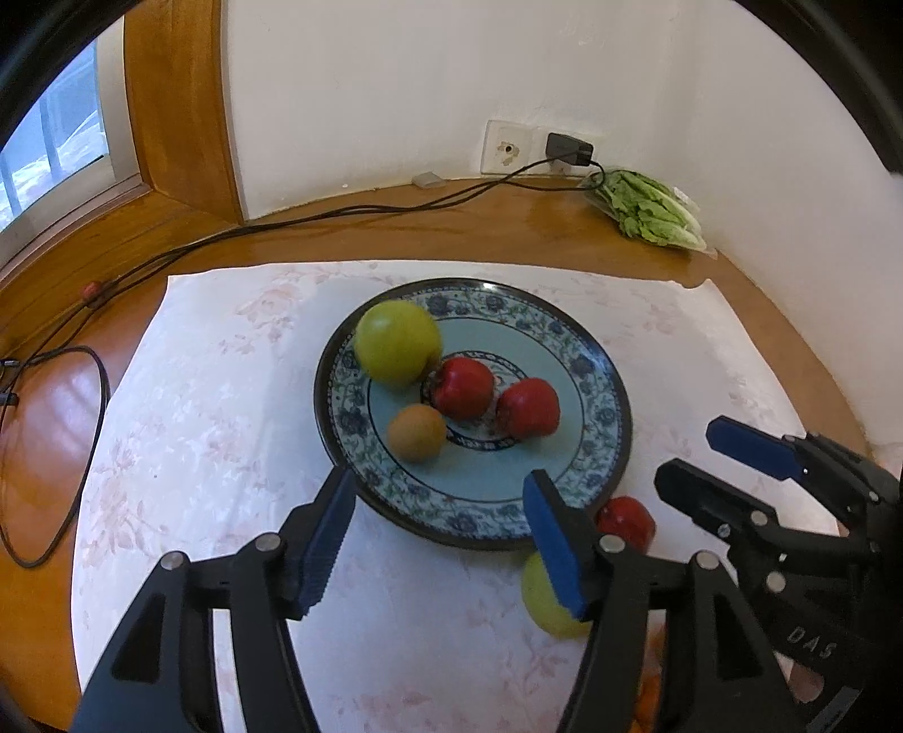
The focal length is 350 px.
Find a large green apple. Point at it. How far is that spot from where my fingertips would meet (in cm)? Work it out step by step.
Where the fingertips would meet: at (439, 475), depth ≈ 13.1 cm
Large green apple: at (396, 337), depth ≈ 16.2 cm
Forward = object depth - fingertip depth = 16.2 - 13.1 = 3.1 cm
Right of the fingertips ≈ -2.0 cm
Down from the fingertips ≈ -5.7 cm
Straight-line distance = √(forward² + right² + down²) = √(3.1² + (-2.0)² + (-5.7)²) = 6.8 cm
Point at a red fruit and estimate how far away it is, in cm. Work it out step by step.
Location: (528, 410)
Edges: (522, 380), (531, 437)
Span in pixels = √((531 - 522)² + (437 - 380)²) = 58 px
True span ≈ 2.8 cm
Distance from the camera = focal length × true span / span in pixels = 350 × 2.8 / 58 = 16.9 cm
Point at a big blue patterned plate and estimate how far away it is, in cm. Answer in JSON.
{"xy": [462, 499], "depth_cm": 15.4}
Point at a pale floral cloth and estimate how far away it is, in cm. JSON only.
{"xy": [421, 637], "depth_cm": 11.8}
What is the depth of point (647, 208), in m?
0.378
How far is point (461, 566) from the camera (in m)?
0.140
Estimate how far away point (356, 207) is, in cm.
33.0
